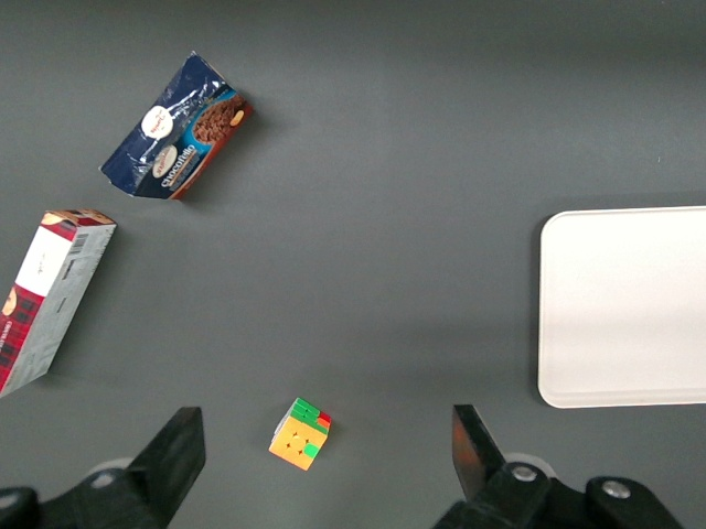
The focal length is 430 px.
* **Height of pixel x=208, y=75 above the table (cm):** 11.1
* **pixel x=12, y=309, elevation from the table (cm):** 8.2
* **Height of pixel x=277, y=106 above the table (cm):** 0.0
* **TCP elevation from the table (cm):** 40.5
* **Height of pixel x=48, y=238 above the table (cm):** 8.4
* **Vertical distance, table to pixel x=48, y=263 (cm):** 8.1
